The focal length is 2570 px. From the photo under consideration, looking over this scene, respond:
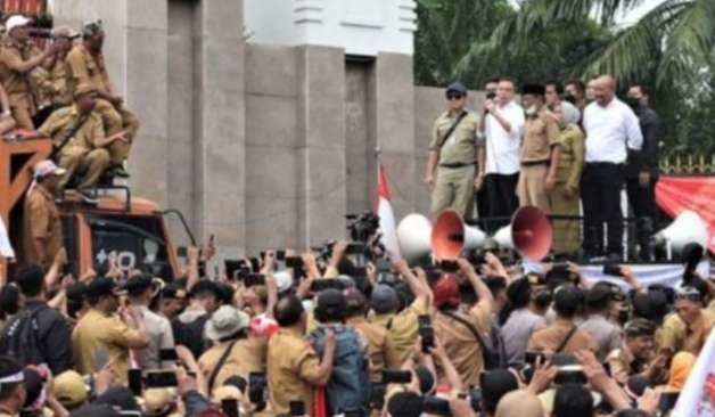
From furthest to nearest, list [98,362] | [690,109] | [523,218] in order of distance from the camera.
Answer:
[690,109], [523,218], [98,362]

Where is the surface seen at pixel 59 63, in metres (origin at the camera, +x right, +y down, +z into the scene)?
(-2.64, -1.29, 22.81)

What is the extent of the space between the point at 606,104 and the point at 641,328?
7.39m

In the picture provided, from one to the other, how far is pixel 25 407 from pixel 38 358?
347cm

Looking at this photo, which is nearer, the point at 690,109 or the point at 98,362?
the point at 98,362

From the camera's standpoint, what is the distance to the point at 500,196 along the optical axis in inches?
922

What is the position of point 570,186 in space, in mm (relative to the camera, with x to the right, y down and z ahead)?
(1882, -196, 22672)

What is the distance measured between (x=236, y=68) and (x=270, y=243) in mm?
2027

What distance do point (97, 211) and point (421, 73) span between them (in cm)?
2991

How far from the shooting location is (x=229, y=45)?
29.0 metres

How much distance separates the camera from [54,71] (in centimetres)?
2297

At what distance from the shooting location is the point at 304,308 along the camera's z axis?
1555cm

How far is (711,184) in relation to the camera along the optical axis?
25.3 m

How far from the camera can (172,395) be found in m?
13.0

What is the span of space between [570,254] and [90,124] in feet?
14.3

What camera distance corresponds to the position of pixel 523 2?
34.8 meters

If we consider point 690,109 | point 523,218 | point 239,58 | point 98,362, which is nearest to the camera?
point 98,362

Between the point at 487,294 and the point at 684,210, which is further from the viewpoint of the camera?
the point at 684,210

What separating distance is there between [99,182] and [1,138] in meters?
1.82

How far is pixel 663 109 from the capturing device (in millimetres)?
37531

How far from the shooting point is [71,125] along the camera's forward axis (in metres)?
22.0

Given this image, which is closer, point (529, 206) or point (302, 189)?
point (529, 206)

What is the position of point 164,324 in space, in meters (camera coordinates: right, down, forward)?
(-1.25, 0.75, 16.59)
